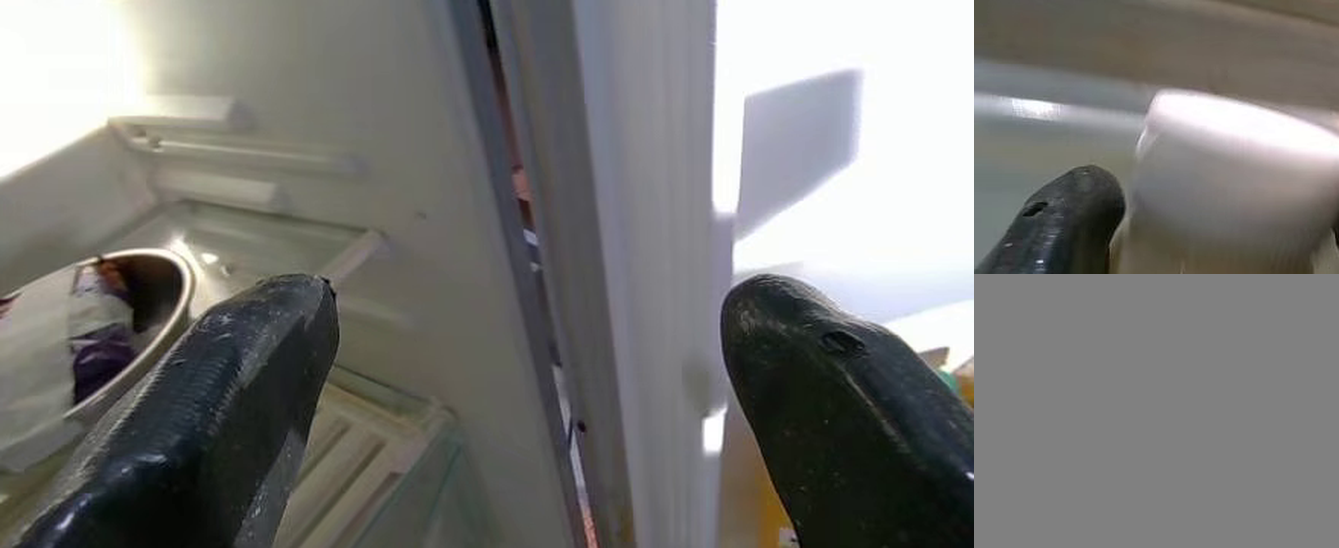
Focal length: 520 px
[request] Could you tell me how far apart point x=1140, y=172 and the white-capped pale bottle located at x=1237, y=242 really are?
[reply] About 2.1 cm.
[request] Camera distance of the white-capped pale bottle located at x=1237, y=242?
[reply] About 8.7 cm.
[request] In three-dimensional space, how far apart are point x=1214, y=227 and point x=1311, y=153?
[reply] About 2.0 cm.
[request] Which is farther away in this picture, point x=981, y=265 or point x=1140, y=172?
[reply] Point x=1140, y=172.
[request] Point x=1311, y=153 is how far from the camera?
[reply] About 8.5 cm.
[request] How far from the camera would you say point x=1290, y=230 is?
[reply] About 8.6 cm.
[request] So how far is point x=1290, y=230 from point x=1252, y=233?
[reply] About 0.6 cm.
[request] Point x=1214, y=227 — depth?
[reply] About 8.7 cm.
